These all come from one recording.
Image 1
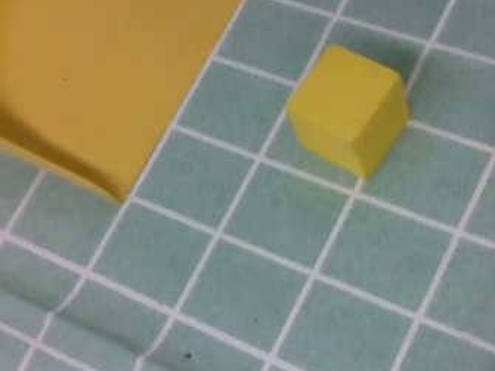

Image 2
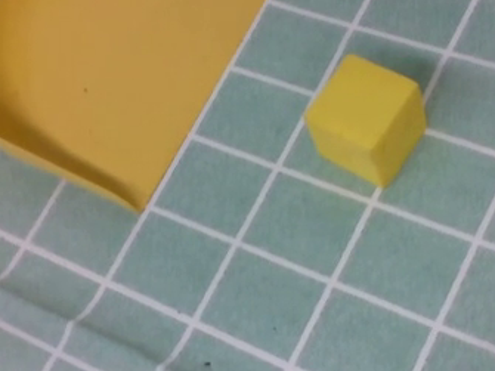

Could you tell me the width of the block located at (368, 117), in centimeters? around 4.7cm
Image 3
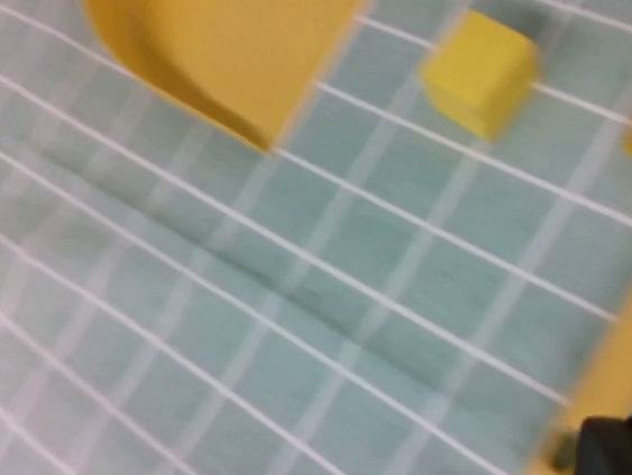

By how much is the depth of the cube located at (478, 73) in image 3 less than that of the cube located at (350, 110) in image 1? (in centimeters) 6.8cm
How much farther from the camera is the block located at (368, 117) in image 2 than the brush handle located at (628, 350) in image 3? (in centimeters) 9.4cm
